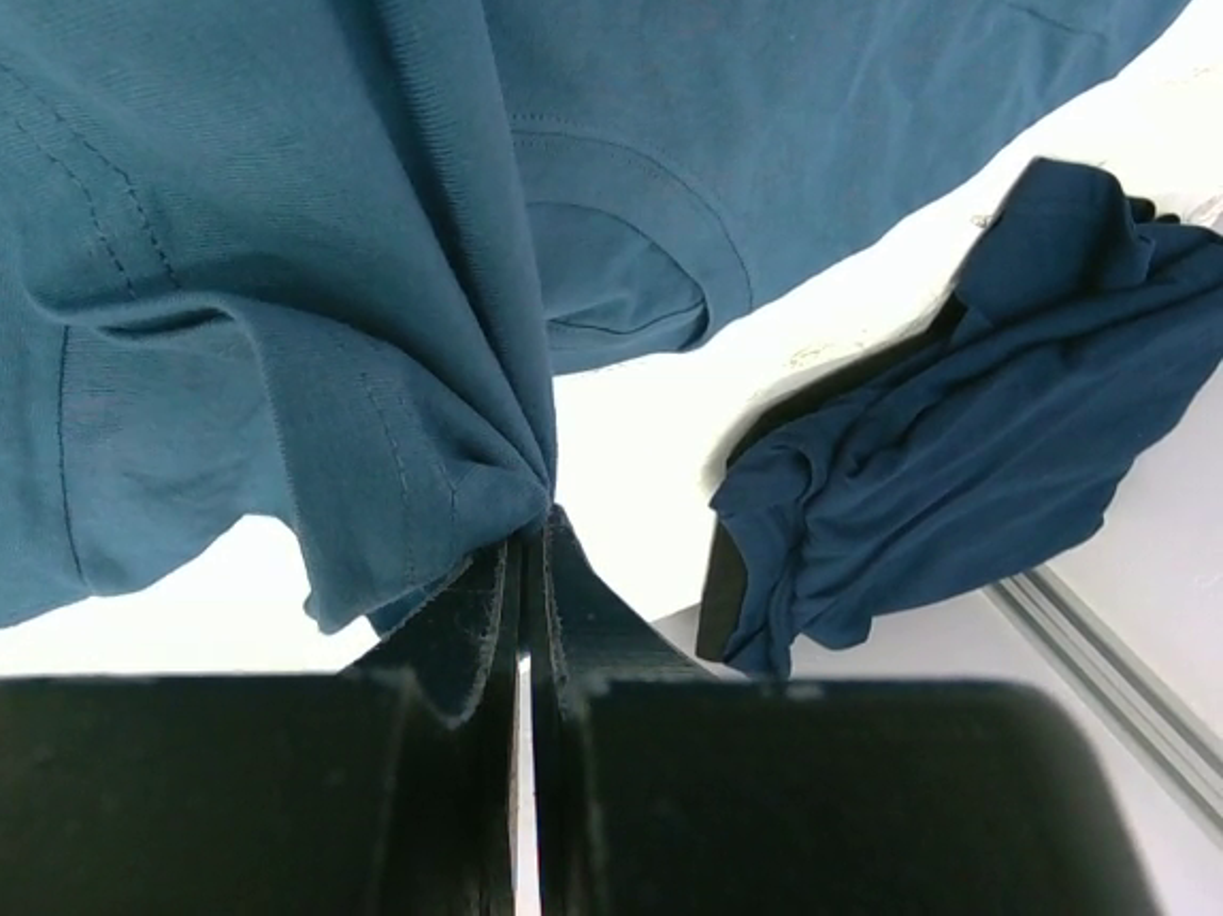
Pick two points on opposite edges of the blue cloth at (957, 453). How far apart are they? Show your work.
Real size ≈ 29.8 cm
Edges: (742, 667), (1187, 226)
Apparent size = sqrt((1187 - 742)^2 + (667 - 226)^2) = 627 px
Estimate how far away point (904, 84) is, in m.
0.24
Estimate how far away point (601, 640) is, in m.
0.09
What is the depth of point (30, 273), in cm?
15.8
